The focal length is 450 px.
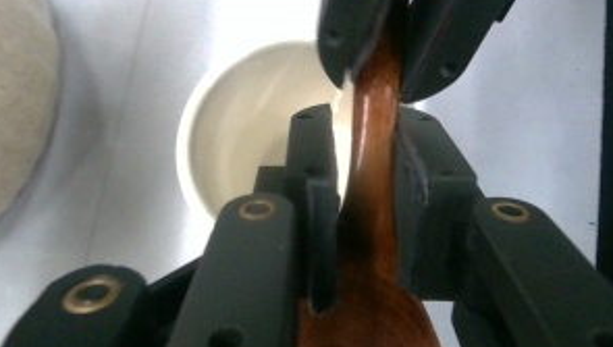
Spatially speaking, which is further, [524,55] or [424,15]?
[524,55]

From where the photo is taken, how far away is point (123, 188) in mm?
195

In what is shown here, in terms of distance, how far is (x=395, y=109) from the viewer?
9.0 cm

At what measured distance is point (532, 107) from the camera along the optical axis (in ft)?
0.59

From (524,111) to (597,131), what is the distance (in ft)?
0.10

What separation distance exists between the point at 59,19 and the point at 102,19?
21mm

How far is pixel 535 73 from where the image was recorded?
0.603ft

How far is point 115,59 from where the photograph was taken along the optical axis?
8.22 inches

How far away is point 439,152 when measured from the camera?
0.274ft

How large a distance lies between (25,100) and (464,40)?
156mm

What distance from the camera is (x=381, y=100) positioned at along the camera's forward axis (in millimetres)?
88

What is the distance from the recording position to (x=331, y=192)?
79mm

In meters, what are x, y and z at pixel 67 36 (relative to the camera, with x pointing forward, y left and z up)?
(0.214, 0.110, 0.063)

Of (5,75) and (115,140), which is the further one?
(115,140)

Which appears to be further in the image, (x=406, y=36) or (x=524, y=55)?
(x=524, y=55)

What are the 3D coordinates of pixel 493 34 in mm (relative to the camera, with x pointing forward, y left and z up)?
(190, -80, 59)

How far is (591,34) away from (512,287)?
0.568 ft
